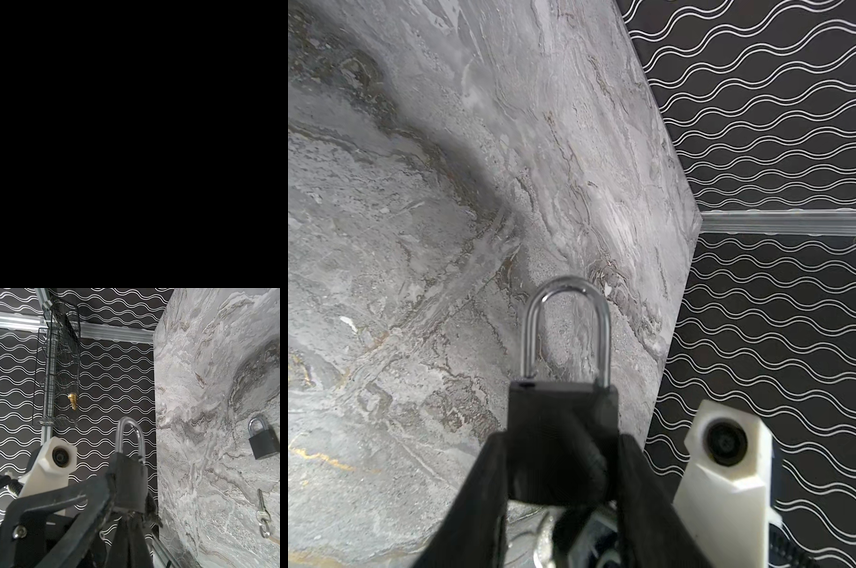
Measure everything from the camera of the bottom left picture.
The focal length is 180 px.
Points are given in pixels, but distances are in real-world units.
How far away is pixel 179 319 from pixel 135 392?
308mm

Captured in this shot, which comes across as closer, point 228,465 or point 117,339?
point 228,465

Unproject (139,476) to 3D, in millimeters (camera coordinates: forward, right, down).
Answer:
(113, -1, 28)

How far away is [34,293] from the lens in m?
0.560

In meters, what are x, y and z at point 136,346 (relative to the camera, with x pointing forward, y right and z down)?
(0.769, -0.018, -0.328)

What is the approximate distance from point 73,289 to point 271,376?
0.609m

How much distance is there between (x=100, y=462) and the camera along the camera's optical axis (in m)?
0.661

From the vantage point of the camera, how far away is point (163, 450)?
59.0cm

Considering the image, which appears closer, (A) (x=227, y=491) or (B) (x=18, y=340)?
(A) (x=227, y=491)

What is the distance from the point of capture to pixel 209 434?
1.183ft

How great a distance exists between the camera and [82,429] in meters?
0.660

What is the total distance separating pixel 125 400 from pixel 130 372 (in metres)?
0.118

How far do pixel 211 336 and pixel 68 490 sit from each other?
1.210 ft

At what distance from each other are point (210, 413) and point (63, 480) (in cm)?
28.7

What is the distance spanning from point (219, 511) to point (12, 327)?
2.783 feet

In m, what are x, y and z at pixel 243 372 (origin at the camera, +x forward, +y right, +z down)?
(0.282, 0.155, -0.079)

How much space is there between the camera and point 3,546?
0.096m

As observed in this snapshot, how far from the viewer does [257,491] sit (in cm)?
25.7

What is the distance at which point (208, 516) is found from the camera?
14.19 inches

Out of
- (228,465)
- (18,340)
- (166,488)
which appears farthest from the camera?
(18,340)

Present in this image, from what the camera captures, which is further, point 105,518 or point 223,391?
point 223,391

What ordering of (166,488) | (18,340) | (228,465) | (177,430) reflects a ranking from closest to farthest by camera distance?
(228,465), (177,430), (166,488), (18,340)

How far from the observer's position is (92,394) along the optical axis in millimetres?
690
